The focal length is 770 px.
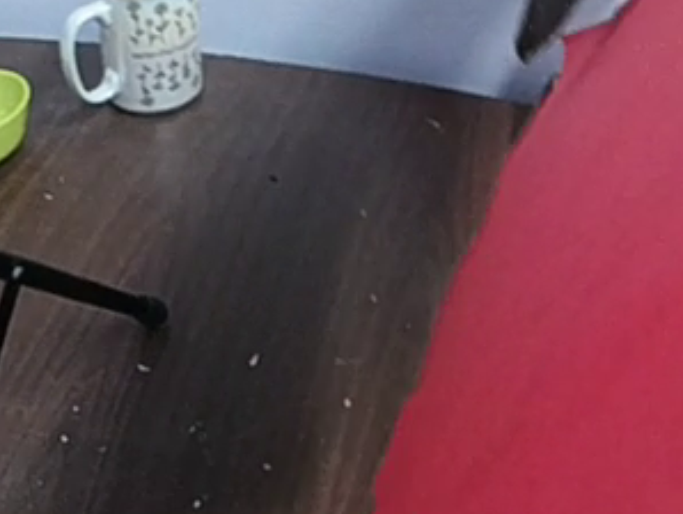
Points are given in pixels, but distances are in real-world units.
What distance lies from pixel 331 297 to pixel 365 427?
4.19 inches

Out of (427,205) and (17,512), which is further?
(427,205)

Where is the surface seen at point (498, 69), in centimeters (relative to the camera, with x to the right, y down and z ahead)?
(15.8, -19.3, 76.5)

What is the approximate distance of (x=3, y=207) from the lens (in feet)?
1.854

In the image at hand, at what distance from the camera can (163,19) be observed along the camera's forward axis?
23.79 inches

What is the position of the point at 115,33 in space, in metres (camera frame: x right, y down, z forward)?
(-0.186, -0.188, 0.608)

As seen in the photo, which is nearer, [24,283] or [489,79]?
[24,283]

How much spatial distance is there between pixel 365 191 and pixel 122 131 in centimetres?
21.9

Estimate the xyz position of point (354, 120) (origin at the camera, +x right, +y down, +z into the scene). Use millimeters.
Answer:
(11, -120, 676)

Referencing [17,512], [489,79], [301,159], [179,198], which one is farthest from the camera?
[489,79]

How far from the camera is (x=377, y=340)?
1.599ft

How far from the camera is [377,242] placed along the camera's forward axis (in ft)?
1.826

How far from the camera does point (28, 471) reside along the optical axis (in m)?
0.398

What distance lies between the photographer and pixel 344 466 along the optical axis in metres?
0.416

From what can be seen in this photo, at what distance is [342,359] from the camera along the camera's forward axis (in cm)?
47.4

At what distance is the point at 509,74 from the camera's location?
76.6cm

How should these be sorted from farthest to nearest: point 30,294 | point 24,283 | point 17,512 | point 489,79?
point 489,79 > point 30,294 > point 17,512 > point 24,283

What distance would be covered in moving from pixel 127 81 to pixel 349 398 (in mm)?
355

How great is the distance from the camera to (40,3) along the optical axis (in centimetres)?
82.2

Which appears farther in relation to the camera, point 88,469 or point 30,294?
point 30,294

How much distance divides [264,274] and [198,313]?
0.056 metres

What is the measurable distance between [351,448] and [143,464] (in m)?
0.118

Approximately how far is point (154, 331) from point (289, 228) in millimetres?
132
